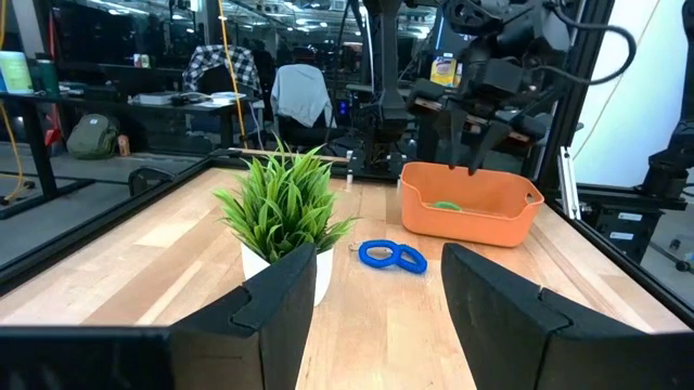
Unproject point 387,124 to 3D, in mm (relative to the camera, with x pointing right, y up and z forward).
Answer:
(74, 148, 692)

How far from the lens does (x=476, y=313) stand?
0.274 feet

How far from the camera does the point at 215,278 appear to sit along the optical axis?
399 mm

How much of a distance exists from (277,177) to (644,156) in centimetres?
83.4

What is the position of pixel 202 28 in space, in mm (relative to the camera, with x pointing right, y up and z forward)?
(-1257, 1454, 2967)

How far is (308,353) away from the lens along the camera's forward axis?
0.306m

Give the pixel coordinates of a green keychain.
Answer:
(445,204)

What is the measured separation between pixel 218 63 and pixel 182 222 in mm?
1351

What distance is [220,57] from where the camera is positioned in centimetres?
164.2

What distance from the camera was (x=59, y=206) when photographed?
2050mm

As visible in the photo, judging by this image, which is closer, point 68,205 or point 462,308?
point 462,308

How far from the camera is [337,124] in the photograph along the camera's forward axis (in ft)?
5.625

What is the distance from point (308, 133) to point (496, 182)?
1057 millimetres

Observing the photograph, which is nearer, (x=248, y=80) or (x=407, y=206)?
(x=407, y=206)

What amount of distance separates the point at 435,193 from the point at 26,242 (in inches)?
79.12

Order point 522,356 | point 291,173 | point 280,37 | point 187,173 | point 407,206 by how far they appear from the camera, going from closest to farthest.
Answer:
1. point 522,356
2. point 291,173
3. point 407,206
4. point 187,173
5. point 280,37

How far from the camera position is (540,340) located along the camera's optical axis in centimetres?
6.1

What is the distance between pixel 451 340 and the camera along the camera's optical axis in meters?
0.333
